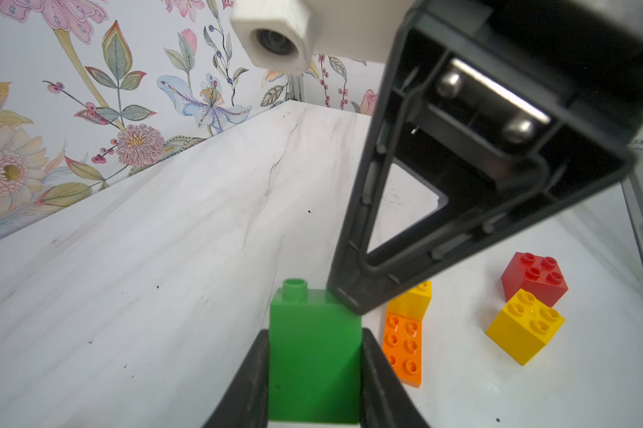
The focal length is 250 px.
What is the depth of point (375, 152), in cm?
6.5
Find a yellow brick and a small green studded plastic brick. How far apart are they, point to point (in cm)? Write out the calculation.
Yellow brick: at (523, 326), depth: about 19.0 cm
Small green studded plastic brick: at (327, 345), depth: about 8.2 cm
Gap in the image plane: about 16.2 cm
Depth gap = 19.0 - 8.2 = 10.8 cm
Straight-line distance = sqrt(gap in the image plane^2 + depth gap^2) = sqrt(16.2^2 + 10.8^2) = 19.5 cm
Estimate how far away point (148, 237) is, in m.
0.34
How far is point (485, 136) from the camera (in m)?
0.06
